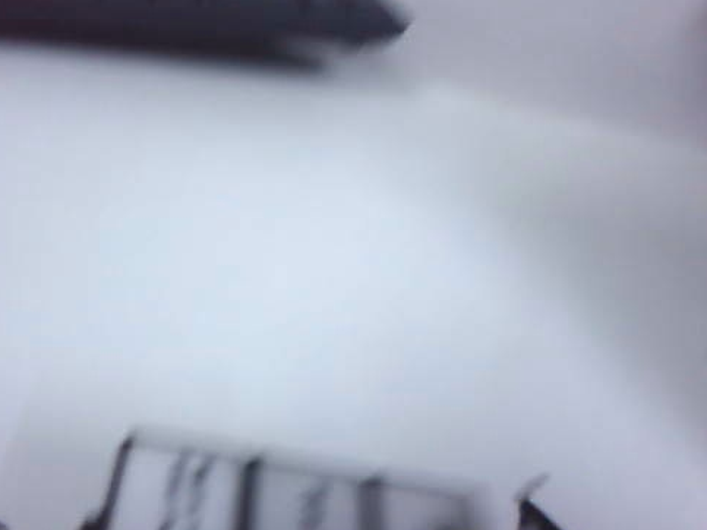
depth check: point 431,202 beyond point 703,174? True or false?
Answer:
false
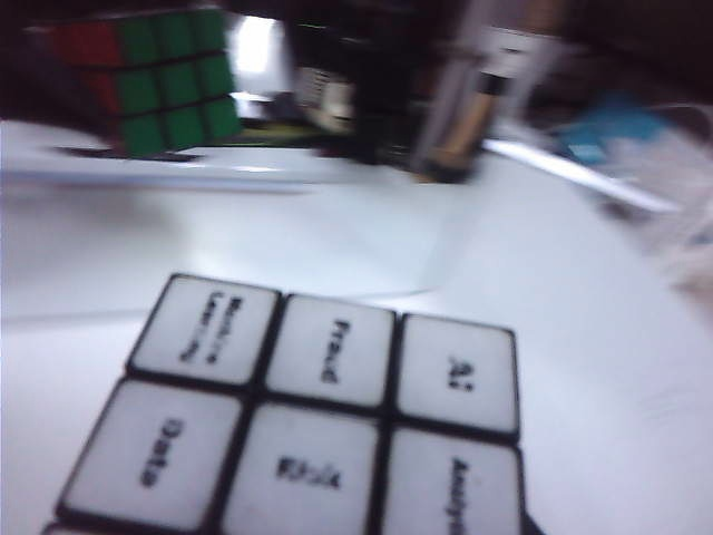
depth check: point 679,246 beyond point 464,419? True or false?
Answer:
true
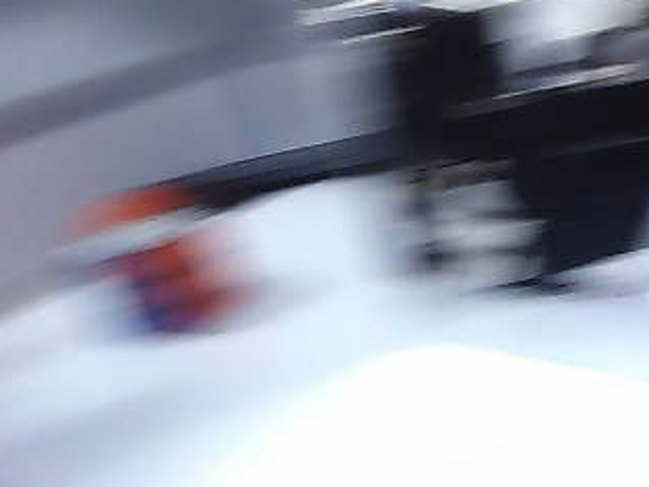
depth check: point 96,360 beyond point 484,419? True or false?
Answer:
true
